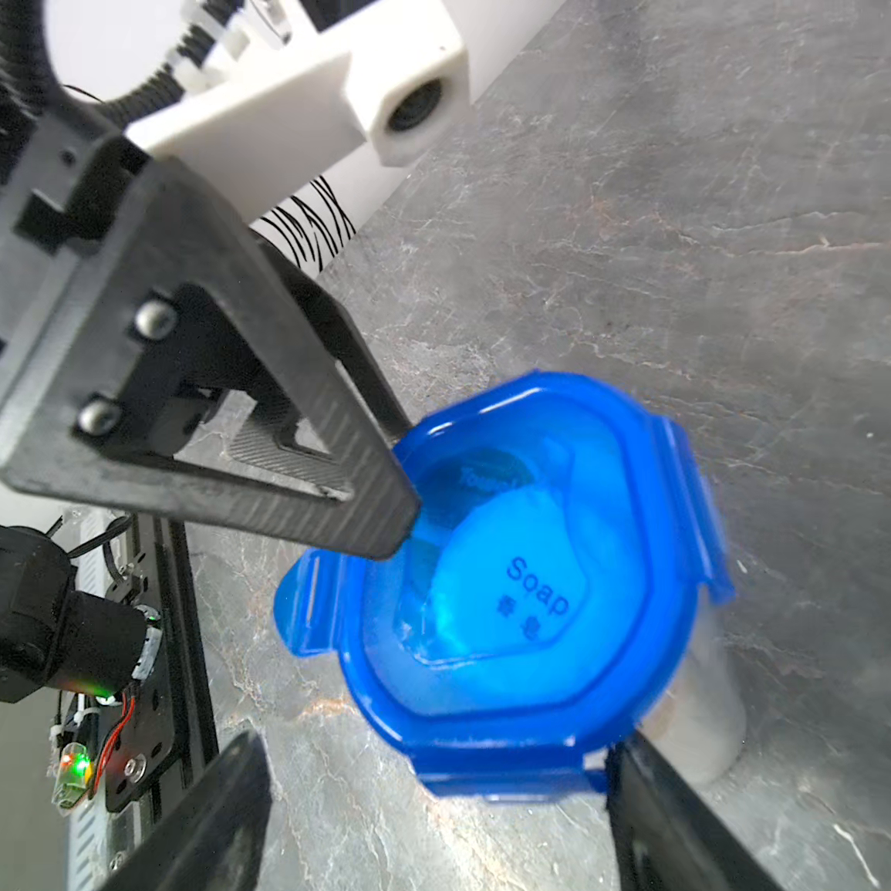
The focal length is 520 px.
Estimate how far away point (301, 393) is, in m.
0.10
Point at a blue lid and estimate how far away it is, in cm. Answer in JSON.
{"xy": [511, 638], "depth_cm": 10.5}
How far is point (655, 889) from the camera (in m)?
0.08
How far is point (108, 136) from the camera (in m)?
0.10
